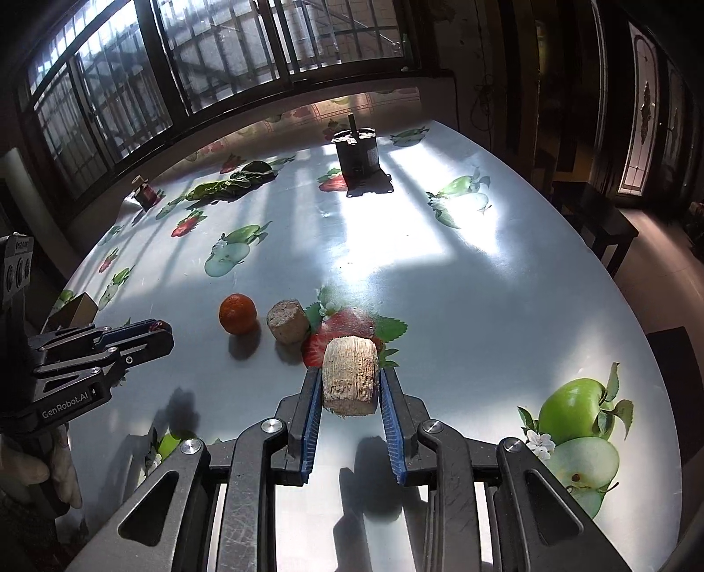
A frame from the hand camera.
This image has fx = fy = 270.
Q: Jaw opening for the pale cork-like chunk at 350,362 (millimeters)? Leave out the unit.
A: 23
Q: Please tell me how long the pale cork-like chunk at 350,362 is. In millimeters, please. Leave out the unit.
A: 35
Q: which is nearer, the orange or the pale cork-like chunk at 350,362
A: pale cork-like chunk
